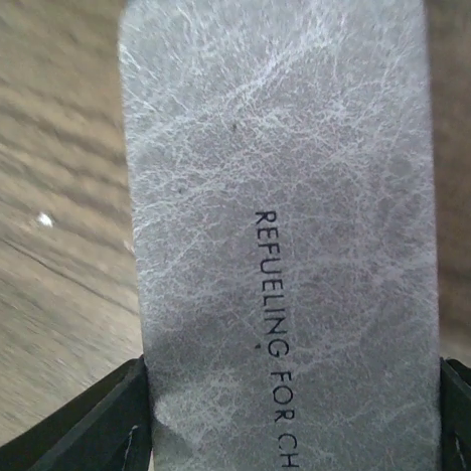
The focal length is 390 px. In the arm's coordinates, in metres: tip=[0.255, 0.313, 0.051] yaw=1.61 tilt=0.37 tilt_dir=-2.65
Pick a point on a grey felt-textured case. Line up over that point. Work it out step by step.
Grey felt-textured case: pixel (279, 141)
Spot straight below the gripper: (293, 383)
Gap right in the image ≈ -0.002 m
Gap up in the image ≈ 0.057 m
Image right, in the arm's axes = (cos(yaw), sin(yaw)) = (cos(1.61), sin(1.61)) = (-0.039, 0.999)
Image up, in the arm's axes = (-sin(yaw), cos(yaw)) = (-0.999, -0.039)
Move = gap right * image right + gap up * image up = -0.002 * (-0.039, 0.999) + 0.057 * (-0.999, -0.039) = (-0.057, -0.004) m
Target = tip + move = (0.255, 0.313) + (-0.057, -0.004) = (0.198, 0.309) m
Length of the move = sqrt((-0.057)^2 + (-0.004)^2) = 0.057 m
Already lined up (within 0.02 m)? 0.057 >= 0.02, so no
